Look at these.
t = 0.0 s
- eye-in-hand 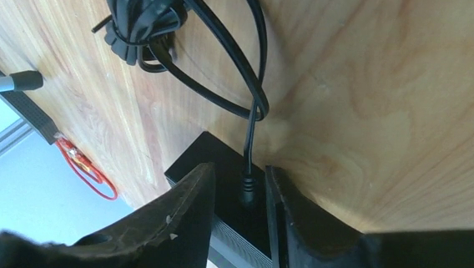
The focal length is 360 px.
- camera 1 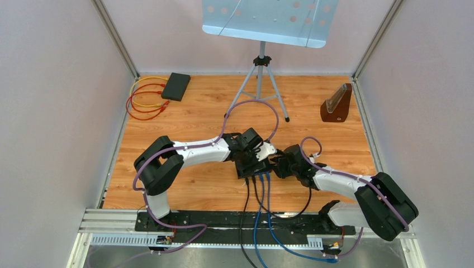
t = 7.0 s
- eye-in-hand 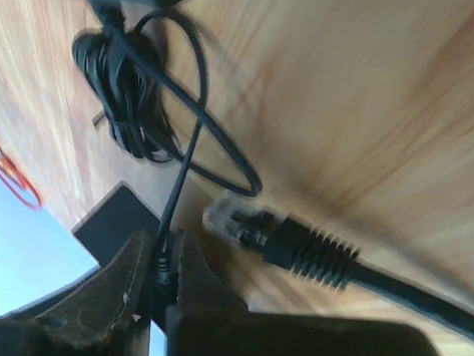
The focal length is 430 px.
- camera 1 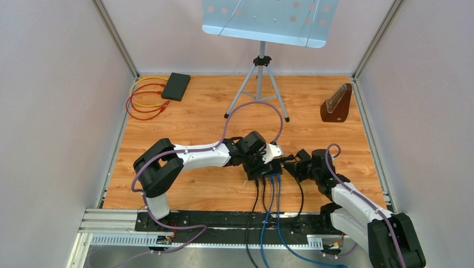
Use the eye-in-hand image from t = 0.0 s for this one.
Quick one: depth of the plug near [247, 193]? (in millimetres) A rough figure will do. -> 147 mm
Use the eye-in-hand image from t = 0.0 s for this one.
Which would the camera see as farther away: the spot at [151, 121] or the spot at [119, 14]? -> the spot at [151, 121]
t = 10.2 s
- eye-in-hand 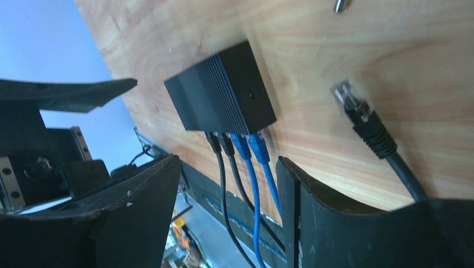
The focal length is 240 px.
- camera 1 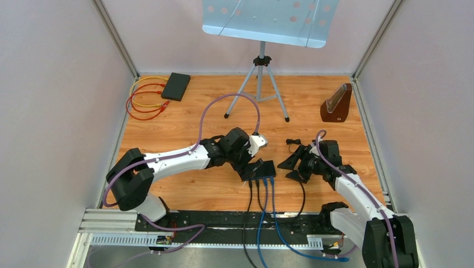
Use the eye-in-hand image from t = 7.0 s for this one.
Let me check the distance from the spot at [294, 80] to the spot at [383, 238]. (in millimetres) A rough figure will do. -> 46 mm
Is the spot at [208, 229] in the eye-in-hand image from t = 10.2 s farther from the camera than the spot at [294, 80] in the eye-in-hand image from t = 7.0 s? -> yes
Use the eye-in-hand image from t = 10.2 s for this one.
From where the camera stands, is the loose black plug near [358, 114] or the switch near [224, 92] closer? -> the loose black plug
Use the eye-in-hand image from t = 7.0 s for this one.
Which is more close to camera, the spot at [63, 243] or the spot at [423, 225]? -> the spot at [423, 225]
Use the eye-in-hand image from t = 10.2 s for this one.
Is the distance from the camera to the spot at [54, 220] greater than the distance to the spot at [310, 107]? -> no
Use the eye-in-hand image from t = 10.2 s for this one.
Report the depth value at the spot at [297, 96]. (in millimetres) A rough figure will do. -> 163 mm
